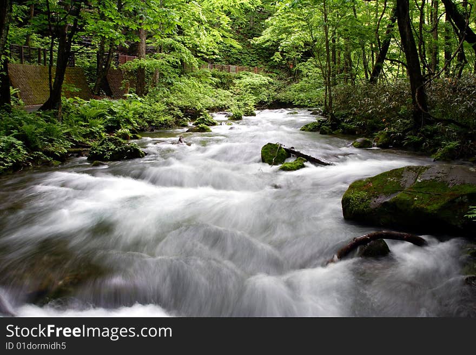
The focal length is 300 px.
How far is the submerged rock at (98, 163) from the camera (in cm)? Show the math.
Edges: (91, 164), (106, 164)
True size: about 34.8 cm
Apparent size = 106 - 91 = 15 px
Depth = focal length * true size / apparent size = 300 * 34.8 / 15 = 696.0 cm
